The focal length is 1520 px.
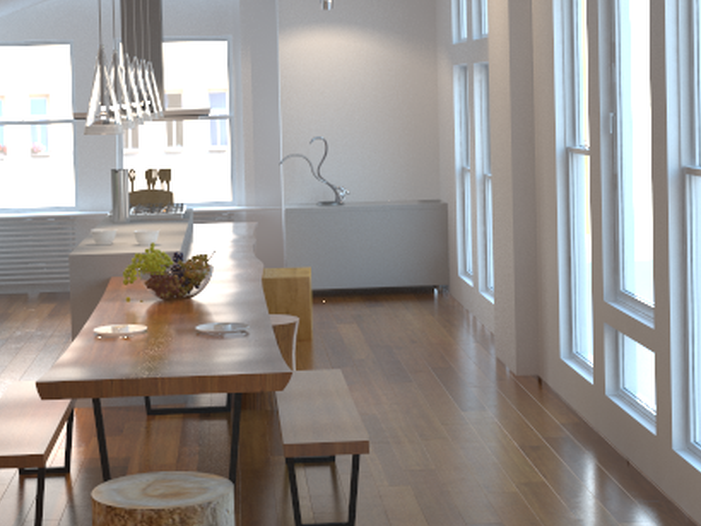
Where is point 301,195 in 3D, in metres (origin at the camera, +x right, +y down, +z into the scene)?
(-0.40, -0.56, 12.54)

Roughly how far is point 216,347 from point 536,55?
3.40 meters

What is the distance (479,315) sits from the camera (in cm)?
1085

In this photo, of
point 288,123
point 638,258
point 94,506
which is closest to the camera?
point 94,506

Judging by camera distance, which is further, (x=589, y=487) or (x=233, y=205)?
(x=233, y=205)

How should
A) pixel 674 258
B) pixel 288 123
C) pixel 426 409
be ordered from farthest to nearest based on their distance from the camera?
pixel 288 123, pixel 426 409, pixel 674 258

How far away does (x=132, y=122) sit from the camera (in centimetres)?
656

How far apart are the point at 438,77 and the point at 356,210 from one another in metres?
1.33

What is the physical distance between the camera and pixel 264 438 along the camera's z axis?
7428 mm

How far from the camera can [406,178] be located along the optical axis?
1259cm

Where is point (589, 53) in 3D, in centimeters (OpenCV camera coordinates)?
(114, -101, 725)

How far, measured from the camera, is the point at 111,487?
16.5 feet

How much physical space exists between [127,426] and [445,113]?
204 inches

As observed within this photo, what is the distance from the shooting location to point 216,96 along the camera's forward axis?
514 inches

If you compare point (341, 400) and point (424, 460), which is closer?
point (341, 400)

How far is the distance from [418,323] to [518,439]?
357 cm

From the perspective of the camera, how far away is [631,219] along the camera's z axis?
6.92 meters

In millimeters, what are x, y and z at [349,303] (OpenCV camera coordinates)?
(-9, 309, 11894)

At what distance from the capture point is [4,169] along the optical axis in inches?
510

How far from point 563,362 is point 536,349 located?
692 millimetres

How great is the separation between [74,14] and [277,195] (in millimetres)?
2321

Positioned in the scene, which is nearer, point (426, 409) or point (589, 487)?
point (589, 487)

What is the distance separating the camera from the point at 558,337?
324 inches
